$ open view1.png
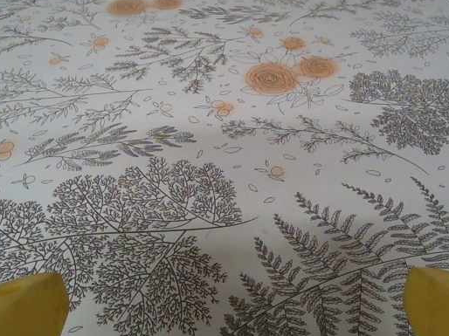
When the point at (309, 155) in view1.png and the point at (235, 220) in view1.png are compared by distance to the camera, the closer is the point at (235, 220) in view1.png.
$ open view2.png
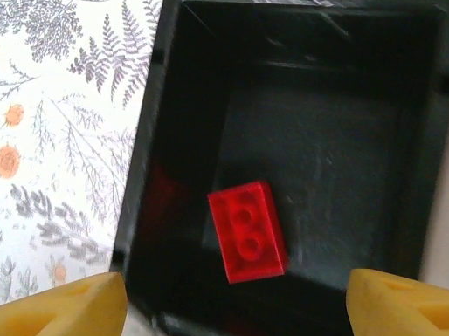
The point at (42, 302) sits 75 millimeters from the camera.
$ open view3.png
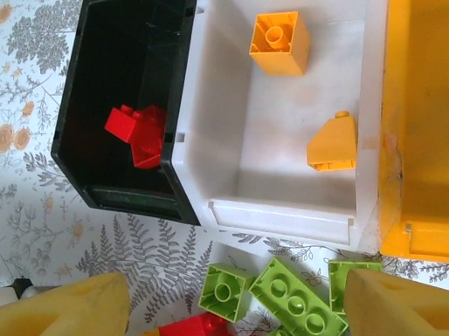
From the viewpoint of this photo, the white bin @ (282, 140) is 265 millimeters away.
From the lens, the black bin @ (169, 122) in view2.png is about 154 millimeters away.
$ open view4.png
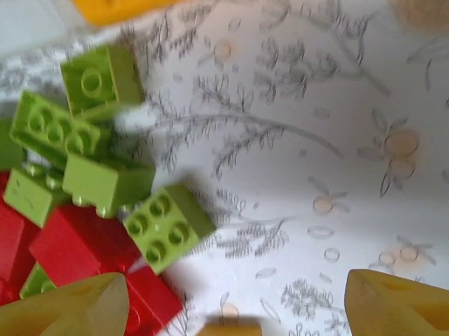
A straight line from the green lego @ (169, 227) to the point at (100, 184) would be 38 millimeters long.
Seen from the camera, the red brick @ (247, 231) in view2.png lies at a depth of 187 millimeters.
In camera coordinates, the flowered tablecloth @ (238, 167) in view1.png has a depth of 210 millimeters.
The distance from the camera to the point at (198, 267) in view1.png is 171 millimeters.
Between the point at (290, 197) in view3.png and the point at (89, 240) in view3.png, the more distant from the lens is the point at (89, 240) in view3.png.
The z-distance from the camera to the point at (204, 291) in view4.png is 180 millimeters.
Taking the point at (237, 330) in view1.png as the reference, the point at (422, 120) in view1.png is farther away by 82 millimeters.
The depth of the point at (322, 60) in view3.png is 260 millimeters.
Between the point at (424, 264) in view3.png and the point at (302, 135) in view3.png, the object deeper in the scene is the point at (302, 135) in view3.png.
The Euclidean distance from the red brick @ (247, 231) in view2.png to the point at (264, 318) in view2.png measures 49 millimeters.
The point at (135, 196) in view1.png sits 197 millimeters from the camera.
